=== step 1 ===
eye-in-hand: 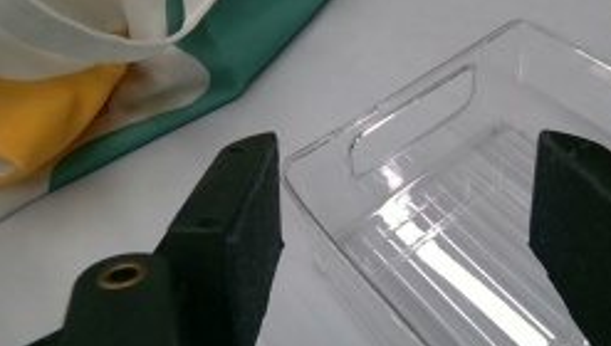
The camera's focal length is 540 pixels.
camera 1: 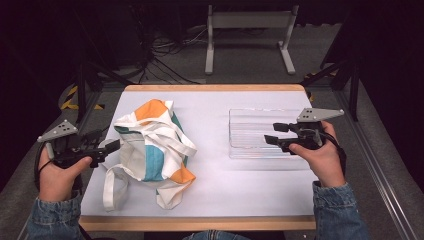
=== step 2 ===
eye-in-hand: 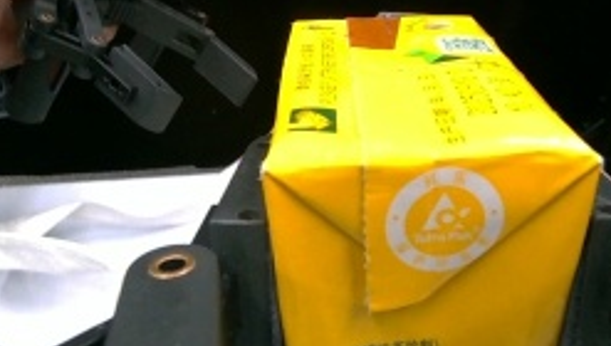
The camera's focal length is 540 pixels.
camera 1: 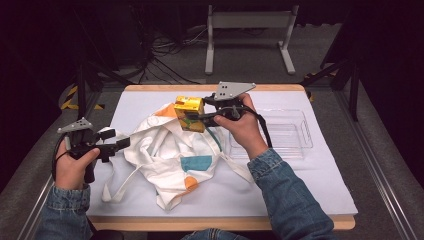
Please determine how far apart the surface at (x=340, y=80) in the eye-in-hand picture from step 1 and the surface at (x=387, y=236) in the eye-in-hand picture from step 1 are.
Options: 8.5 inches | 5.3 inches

5.3 inches

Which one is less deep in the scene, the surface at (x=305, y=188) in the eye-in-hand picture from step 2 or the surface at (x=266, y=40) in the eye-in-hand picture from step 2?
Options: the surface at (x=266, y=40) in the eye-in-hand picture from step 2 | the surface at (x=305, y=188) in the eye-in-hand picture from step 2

the surface at (x=305, y=188) in the eye-in-hand picture from step 2

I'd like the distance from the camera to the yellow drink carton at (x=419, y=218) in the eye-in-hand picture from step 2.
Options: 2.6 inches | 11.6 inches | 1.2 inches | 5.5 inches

2.6 inches

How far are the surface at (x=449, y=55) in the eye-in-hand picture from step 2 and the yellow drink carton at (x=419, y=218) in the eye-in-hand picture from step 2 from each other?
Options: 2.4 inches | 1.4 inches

1.4 inches

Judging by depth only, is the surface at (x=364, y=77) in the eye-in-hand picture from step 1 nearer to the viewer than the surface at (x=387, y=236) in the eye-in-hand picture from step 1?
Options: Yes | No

No

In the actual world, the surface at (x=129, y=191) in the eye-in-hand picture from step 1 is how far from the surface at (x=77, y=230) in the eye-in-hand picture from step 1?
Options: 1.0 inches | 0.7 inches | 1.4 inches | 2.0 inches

1.4 inches

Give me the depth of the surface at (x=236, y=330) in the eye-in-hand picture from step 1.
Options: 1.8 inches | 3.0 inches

3.0 inches

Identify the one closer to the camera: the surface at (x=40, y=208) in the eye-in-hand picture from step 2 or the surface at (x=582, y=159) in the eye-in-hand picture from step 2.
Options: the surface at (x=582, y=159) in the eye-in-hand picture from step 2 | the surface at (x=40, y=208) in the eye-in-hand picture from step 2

the surface at (x=582, y=159) in the eye-in-hand picture from step 2

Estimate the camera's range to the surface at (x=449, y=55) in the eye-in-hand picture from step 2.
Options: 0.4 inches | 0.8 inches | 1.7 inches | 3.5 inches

3.5 inches

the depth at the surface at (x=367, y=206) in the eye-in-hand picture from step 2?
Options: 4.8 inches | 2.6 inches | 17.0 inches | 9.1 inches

2.6 inches

